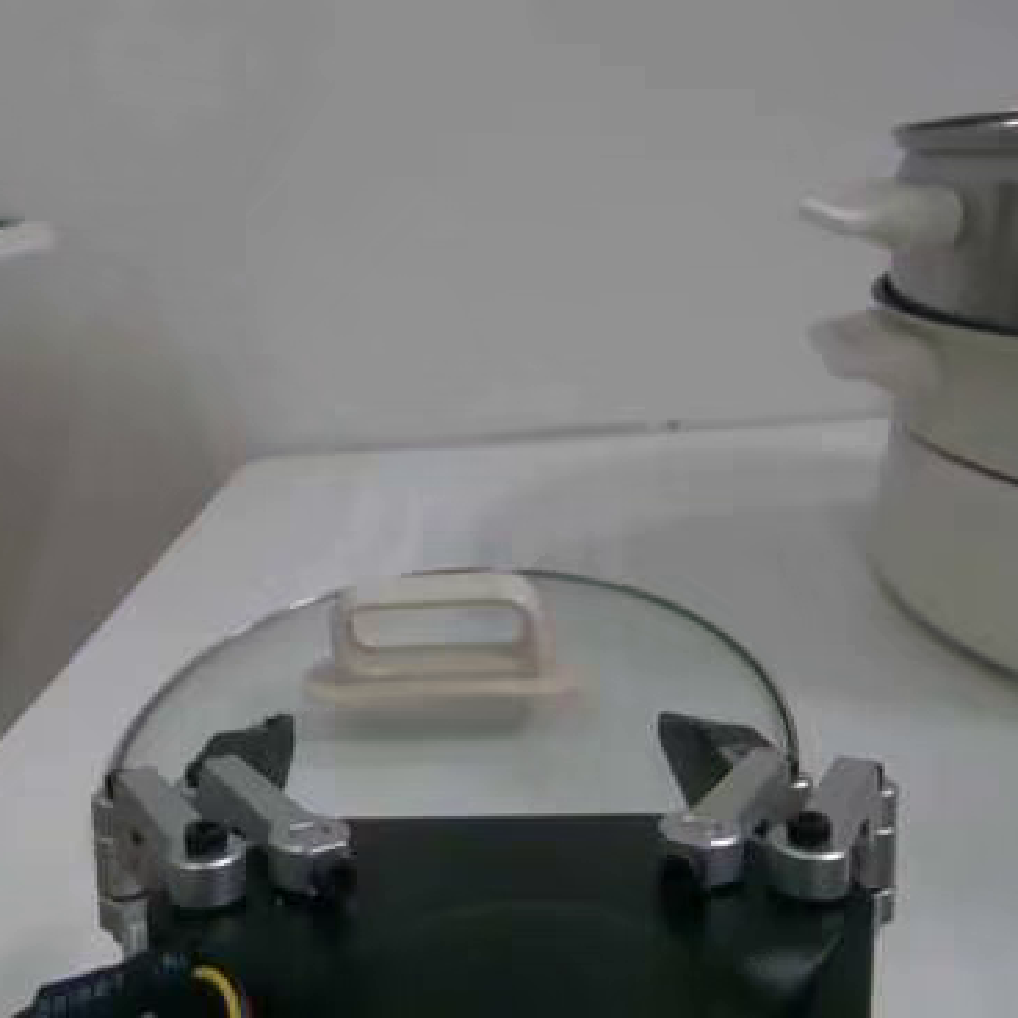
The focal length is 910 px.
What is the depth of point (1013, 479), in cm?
35.3
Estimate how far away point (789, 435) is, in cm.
69.1
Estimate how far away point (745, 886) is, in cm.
15.5
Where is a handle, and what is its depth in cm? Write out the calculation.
Location: (900, 214)
Endpoints: (803, 215), (961, 215)
Size in pixels = 961 - 803 = 158 px
True size ≈ 6.5 cm
Distance = focal length · true size / size in pixels = 910 · 6.5 / 158 = 37.4 cm
